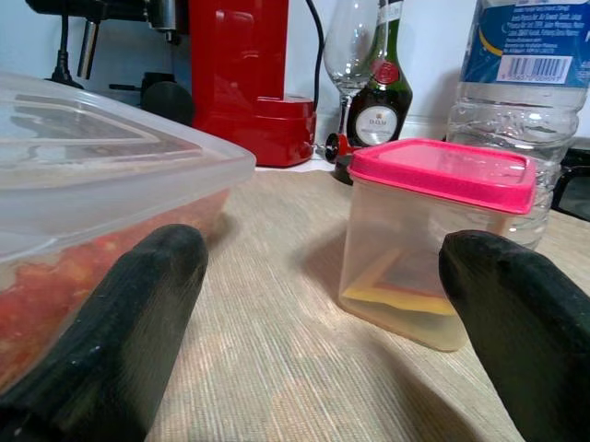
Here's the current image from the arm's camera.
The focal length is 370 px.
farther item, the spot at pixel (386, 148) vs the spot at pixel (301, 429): the spot at pixel (386, 148)
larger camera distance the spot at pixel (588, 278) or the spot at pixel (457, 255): the spot at pixel (588, 278)
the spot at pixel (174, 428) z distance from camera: 10.1 cm
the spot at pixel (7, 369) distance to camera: 10.6 cm
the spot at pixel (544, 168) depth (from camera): 19.0 cm
